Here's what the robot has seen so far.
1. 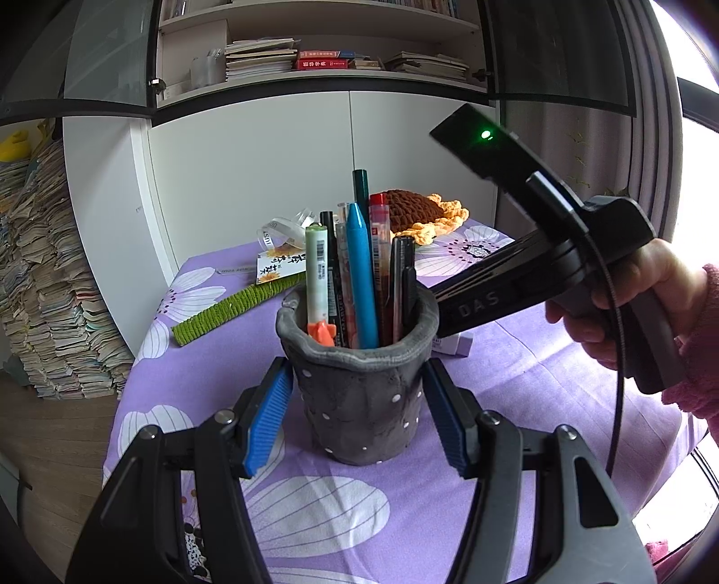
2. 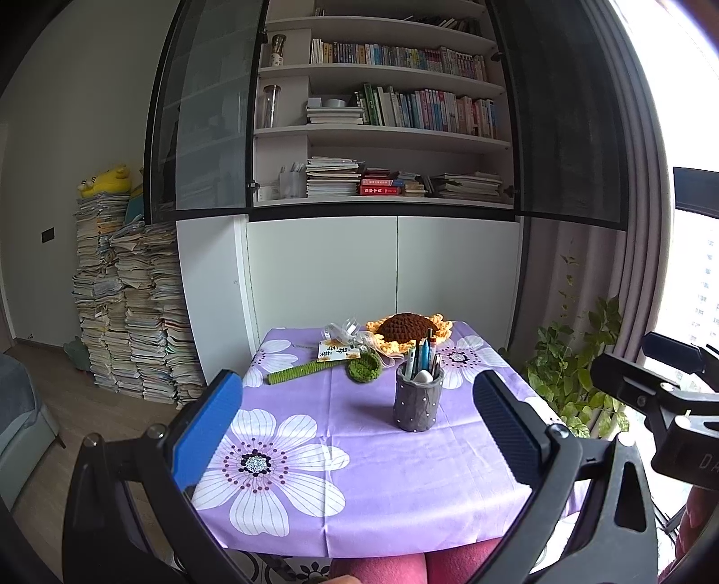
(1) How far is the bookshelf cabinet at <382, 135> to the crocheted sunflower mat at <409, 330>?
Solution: roughly 30.1 in
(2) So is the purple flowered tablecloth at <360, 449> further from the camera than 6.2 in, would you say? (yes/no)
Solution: yes
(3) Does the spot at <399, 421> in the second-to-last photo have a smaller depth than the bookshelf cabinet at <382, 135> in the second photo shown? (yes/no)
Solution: yes
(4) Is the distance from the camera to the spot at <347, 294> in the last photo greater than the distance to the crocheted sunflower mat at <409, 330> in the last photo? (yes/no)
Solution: yes
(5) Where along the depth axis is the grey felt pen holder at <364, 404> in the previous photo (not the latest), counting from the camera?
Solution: roughly 4.2 in
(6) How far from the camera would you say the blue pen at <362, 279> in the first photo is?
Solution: roughly 4.9 in
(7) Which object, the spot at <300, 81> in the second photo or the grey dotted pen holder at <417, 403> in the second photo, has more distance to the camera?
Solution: the spot at <300, 81> in the second photo
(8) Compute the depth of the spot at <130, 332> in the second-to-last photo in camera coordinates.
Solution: roughly 23.2 in
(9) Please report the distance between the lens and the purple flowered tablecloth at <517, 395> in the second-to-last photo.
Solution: roughly 7.0 in
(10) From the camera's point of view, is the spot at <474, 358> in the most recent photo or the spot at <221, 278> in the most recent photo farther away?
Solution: the spot at <221, 278> in the most recent photo
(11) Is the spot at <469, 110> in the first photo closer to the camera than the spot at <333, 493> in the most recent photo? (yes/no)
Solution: yes
